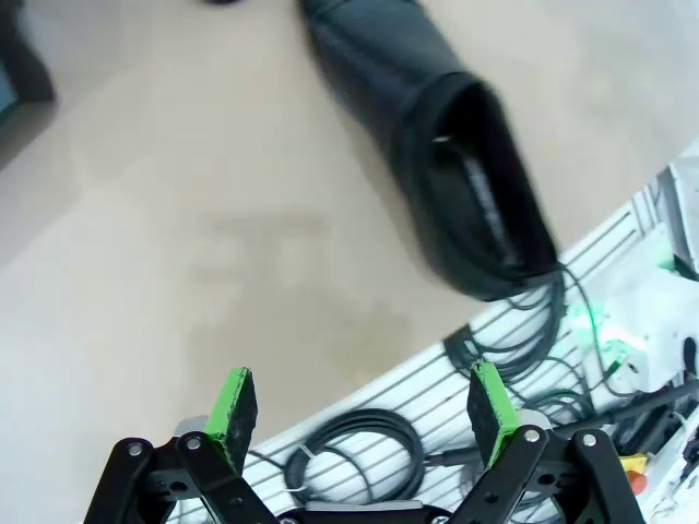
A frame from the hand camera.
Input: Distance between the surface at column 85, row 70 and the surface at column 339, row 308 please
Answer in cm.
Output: 26.7 cm
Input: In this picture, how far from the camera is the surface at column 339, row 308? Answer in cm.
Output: 27.7 cm
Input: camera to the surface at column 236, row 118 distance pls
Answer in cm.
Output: 24.8 cm
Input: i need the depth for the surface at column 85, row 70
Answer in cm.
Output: 22.3 cm
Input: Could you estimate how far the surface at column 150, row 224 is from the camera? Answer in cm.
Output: 24.9 cm
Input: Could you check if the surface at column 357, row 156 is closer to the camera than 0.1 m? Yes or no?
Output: no
